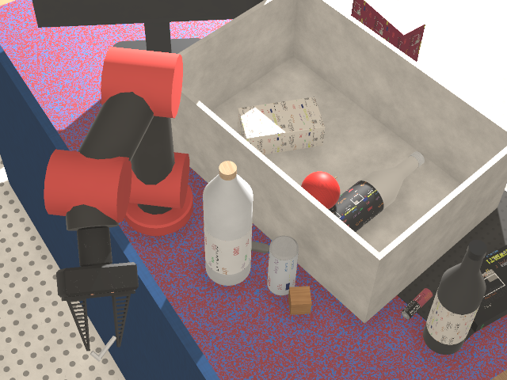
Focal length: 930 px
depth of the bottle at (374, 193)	1.8m
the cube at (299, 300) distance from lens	1.7m
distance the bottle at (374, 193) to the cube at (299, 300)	0.3m
